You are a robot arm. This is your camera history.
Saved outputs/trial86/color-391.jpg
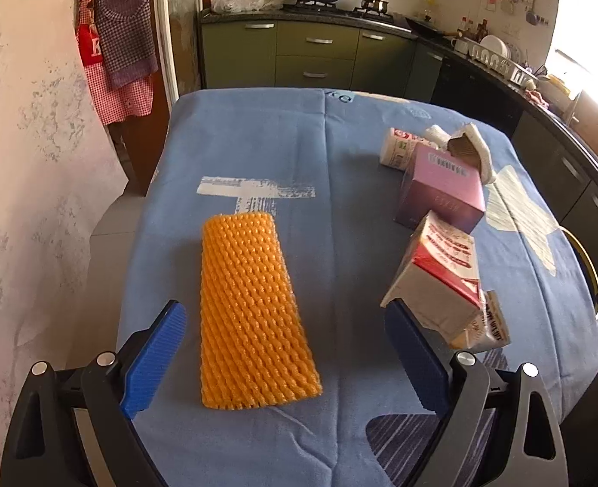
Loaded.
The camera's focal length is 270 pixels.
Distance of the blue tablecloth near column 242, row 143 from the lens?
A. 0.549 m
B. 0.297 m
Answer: B
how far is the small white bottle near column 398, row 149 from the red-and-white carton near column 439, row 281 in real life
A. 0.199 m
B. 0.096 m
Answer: A
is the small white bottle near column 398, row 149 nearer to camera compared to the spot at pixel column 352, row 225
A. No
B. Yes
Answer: A
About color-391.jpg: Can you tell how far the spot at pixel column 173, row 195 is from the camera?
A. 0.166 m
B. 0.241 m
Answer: B
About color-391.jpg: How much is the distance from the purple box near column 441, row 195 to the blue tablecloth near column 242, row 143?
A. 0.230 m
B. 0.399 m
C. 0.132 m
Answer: A
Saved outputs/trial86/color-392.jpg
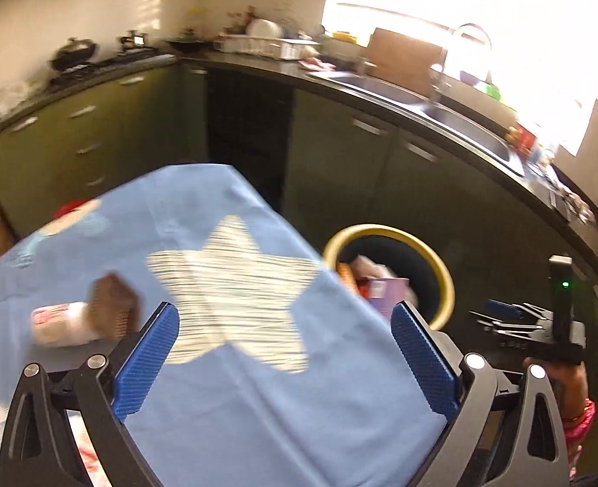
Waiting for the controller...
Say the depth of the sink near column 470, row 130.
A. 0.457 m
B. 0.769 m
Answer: B
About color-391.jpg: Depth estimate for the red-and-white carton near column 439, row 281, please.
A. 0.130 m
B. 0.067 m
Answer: A
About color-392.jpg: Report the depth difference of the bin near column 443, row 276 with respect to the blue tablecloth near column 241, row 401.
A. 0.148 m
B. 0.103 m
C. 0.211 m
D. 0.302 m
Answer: C
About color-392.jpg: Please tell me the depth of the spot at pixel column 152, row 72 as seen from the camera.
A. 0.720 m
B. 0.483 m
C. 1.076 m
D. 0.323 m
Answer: C
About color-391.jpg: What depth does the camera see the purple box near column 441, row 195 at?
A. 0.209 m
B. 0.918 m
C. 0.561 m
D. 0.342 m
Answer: A
